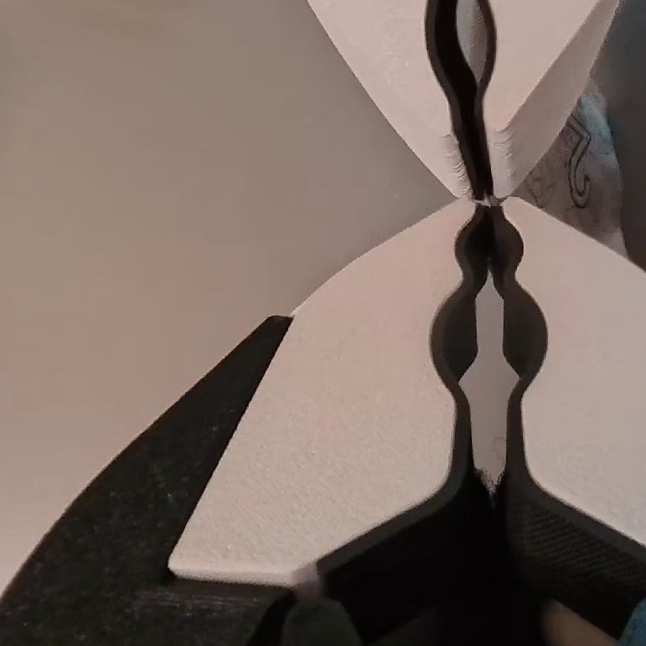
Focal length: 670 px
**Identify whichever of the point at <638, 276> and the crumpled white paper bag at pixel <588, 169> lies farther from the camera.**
The crumpled white paper bag at pixel <588, 169>

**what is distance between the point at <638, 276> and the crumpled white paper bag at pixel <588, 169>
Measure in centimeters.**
10 centimeters

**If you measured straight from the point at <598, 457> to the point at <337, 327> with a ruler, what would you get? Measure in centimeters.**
4 centimeters

